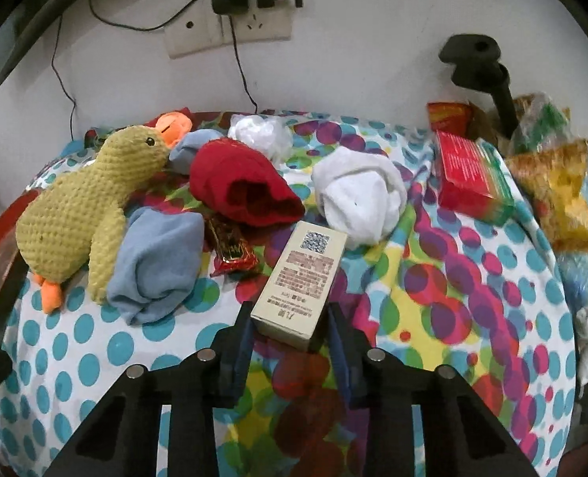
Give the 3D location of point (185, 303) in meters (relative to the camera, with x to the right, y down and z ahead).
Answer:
(-0.068, 0.040, 0.137)

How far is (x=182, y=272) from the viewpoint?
0.13 metres

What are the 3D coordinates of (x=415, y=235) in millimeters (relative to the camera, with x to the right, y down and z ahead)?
(90, -3, 163)

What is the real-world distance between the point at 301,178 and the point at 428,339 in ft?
0.54

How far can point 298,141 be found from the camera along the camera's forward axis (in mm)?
255

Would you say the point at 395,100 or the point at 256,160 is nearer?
the point at 256,160

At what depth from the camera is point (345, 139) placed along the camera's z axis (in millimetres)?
242

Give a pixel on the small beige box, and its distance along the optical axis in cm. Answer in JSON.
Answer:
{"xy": [300, 285], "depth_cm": 11.0}

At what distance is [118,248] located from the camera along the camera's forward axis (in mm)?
144

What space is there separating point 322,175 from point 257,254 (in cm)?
7.0

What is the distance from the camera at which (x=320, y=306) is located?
103mm

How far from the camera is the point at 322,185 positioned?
0.15 m

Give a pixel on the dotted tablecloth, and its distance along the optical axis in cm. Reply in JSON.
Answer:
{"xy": [428, 326], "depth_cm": 11.8}

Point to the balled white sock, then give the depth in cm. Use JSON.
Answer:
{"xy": [359, 192], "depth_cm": 13.9}

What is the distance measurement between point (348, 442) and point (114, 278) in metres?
0.15

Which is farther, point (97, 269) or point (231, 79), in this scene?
point (231, 79)

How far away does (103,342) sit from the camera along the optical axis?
0.377ft

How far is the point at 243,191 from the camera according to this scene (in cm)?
14.9

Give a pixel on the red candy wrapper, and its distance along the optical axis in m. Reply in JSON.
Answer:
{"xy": [233, 245], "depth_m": 0.141}

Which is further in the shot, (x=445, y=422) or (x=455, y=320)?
(x=455, y=320)

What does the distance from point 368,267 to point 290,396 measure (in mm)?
89
